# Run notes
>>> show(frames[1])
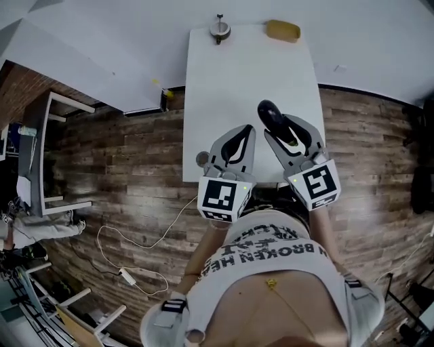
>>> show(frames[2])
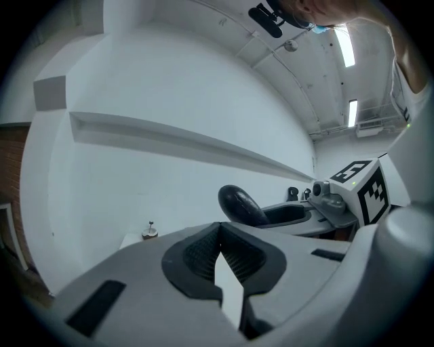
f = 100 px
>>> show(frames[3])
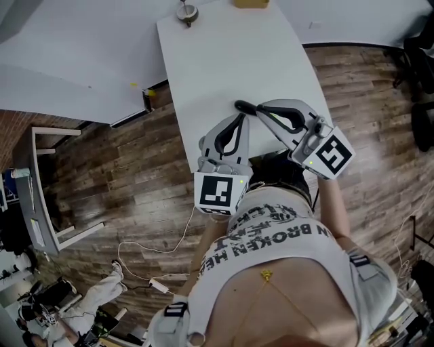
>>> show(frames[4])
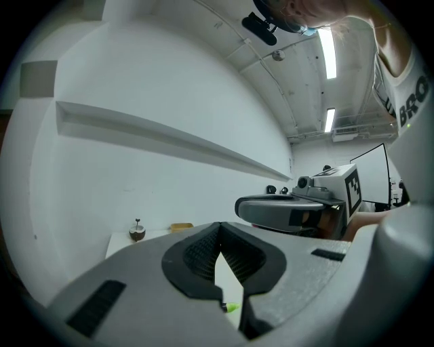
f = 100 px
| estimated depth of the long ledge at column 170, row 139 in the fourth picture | 0.77 m |
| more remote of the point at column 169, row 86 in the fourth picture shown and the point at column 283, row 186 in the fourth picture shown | The point at column 283, row 186 in the fourth picture shown |
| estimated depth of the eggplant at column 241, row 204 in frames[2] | 0.12 m |
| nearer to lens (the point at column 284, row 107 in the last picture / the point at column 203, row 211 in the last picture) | The point at column 203, row 211 in the last picture |
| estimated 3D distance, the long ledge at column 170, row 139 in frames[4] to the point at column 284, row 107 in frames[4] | 2.98 m |
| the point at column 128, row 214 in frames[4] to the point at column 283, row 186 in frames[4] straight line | 3.48 m |
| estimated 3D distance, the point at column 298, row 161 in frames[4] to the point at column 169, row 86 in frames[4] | 4.88 m |
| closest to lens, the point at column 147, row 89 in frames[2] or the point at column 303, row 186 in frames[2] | The point at column 147, row 89 in frames[2] |
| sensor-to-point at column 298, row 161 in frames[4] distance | 3.68 m |
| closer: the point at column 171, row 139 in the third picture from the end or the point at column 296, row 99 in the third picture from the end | The point at column 171, row 139 in the third picture from the end |
